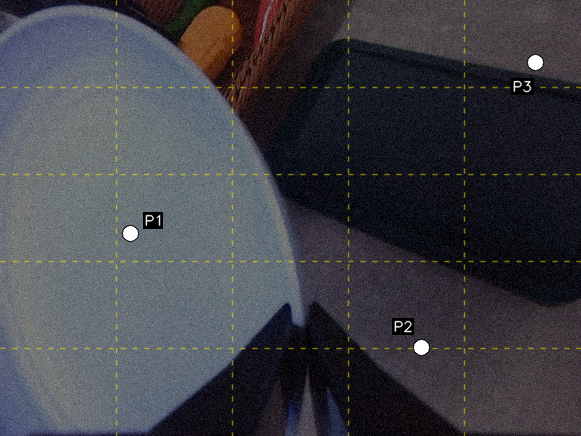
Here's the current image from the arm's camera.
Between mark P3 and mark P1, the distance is thirty-four centimetres.
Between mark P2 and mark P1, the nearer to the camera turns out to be mark P1.
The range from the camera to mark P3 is thirty-four centimetres.
